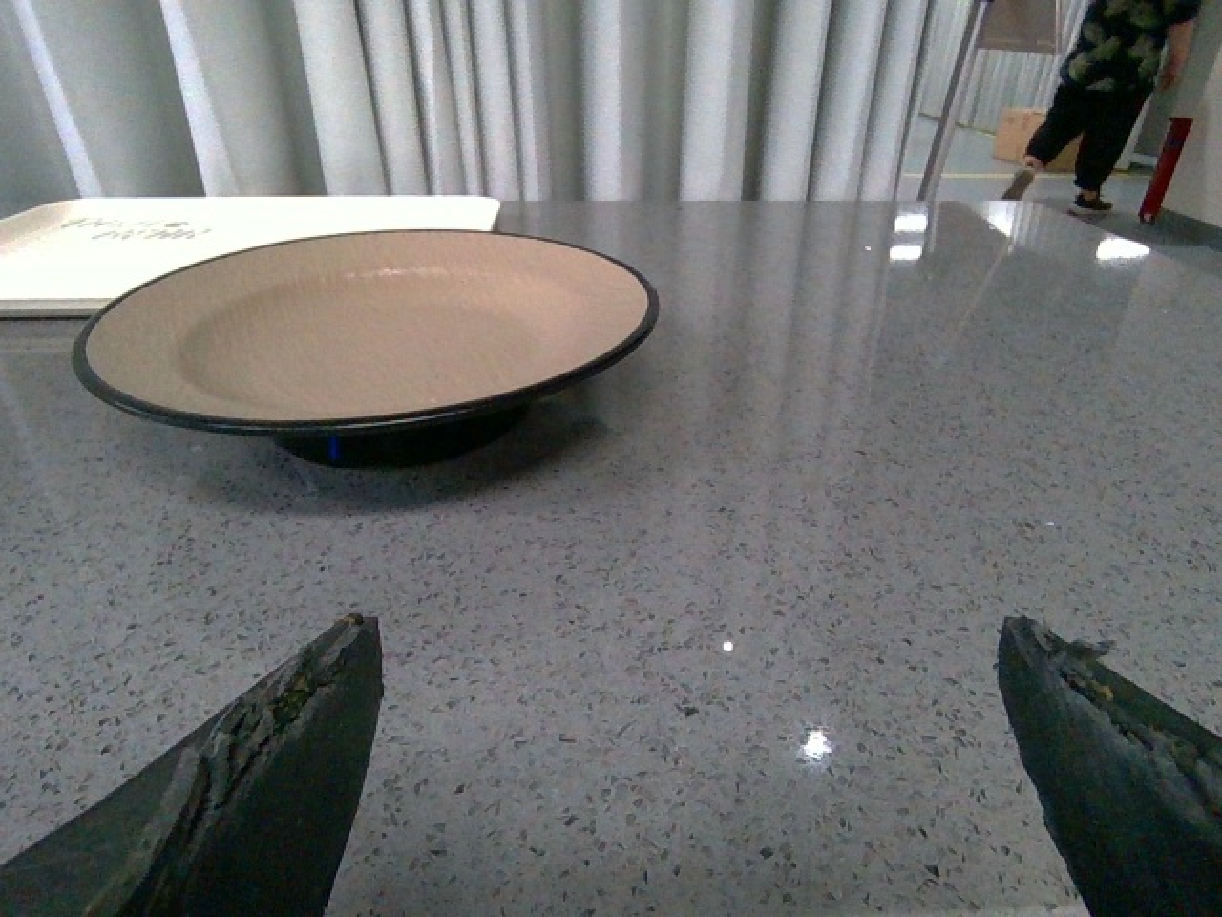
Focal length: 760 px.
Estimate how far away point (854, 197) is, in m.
0.728
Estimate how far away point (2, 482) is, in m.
0.285
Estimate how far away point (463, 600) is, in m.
0.225
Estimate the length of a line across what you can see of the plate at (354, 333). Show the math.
Real span ≈ 21.5 cm
Edges: (72, 354), (657, 311)
Span in pixels = √((657 - 72)² + (354 - 311)²) = 587 px
